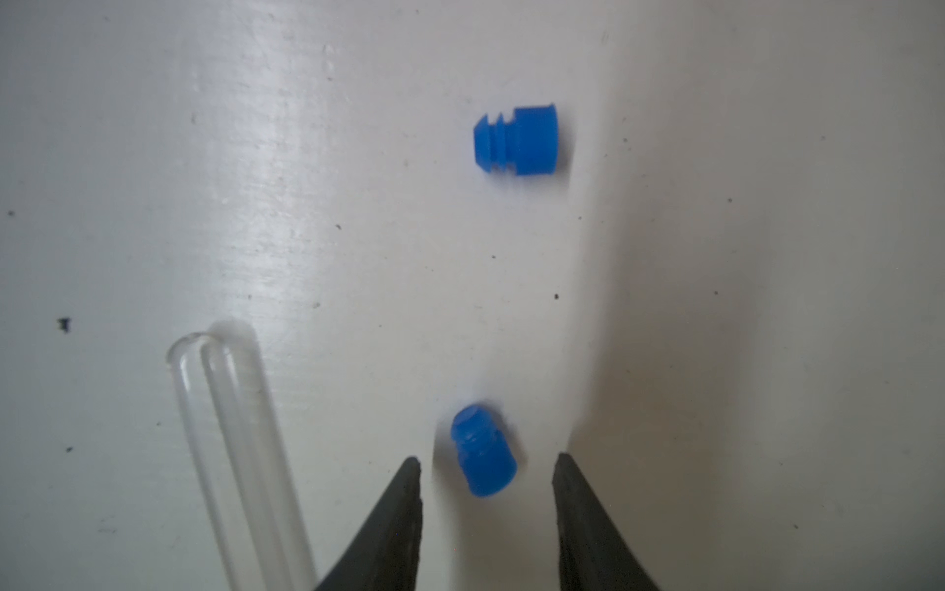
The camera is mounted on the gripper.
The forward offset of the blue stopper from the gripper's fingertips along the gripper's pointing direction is 0.7 cm.
